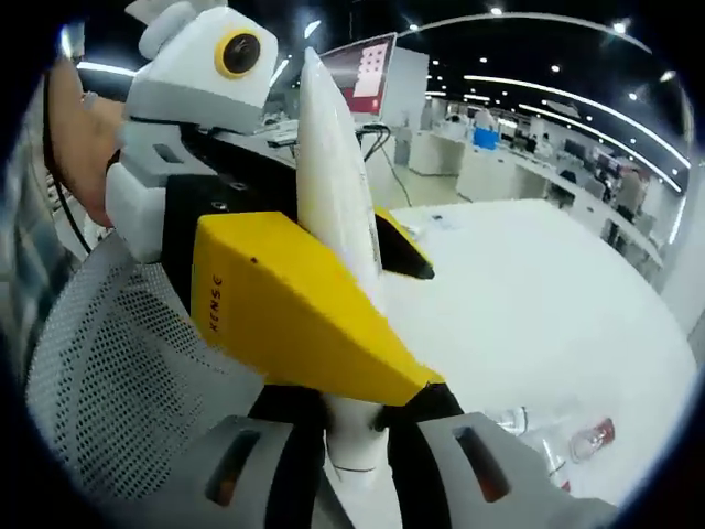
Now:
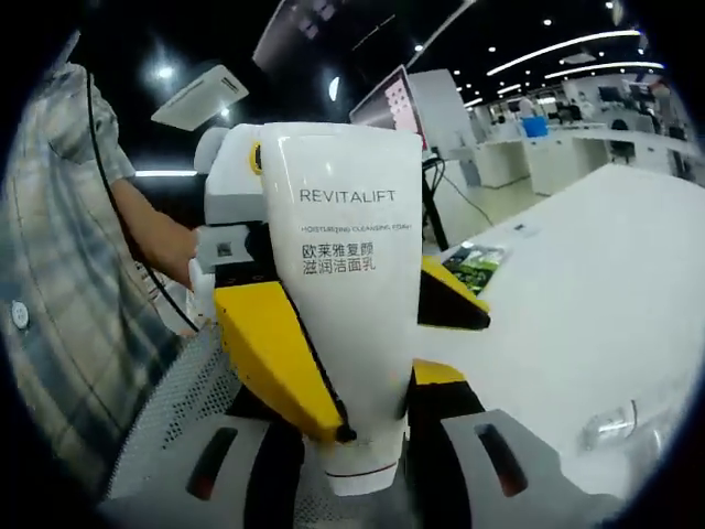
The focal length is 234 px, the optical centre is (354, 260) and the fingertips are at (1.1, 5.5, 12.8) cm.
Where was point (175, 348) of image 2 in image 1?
[66, 272]
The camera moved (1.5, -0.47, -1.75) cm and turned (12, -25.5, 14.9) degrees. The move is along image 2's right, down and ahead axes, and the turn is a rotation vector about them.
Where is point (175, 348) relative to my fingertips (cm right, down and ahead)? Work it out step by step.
Same point in image 1: (66, 272)
Lens distortion: too large to triangulate
Depth by eye ≈ 13.5 cm
Right of the camera ≈ -14.2 cm
Down from the camera ≈ 7.0 cm
Offset = (right, down, depth) - fingertips = (-14.2, 7.0, 13.5) - (1.1, 5.5, 12.8) = (-15.3, 1.5, 0.7) cm
Would closing now pinch that exact spot? no
